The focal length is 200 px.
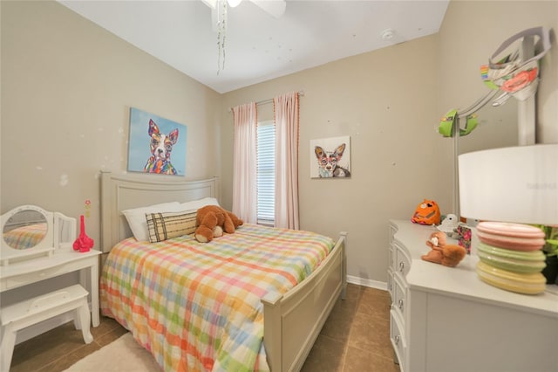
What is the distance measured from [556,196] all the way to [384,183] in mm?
1839

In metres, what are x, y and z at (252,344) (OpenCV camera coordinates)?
(-0.12, 0.73, 0.93)

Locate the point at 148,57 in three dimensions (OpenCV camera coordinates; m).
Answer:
(-1.58, -1.56, 2.47)

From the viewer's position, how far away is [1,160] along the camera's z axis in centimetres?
150

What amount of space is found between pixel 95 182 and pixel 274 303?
218cm

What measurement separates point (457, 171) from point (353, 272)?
1.61 metres

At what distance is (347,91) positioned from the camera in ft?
8.43

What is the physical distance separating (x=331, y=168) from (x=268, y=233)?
117 centimetres

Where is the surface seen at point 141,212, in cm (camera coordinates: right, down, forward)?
(-144, 28, 213)

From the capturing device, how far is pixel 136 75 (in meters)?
2.35

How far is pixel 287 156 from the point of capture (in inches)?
113

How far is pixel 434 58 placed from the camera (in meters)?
2.15

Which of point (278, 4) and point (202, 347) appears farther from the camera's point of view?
point (278, 4)

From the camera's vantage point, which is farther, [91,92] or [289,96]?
[289,96]

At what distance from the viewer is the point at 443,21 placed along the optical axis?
1.96 m

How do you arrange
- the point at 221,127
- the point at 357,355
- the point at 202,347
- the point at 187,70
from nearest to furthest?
the point at 202,347, the point at 357,355, the point at 187,70, the point at 221,127

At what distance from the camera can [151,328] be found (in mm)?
1384

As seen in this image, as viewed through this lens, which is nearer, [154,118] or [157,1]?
[157,1]

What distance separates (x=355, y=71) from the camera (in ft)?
8.28

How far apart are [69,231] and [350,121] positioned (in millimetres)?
3055

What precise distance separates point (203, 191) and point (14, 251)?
6.16 ft

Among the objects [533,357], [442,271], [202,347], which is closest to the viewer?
[533,357]

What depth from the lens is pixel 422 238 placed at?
144 centimetres
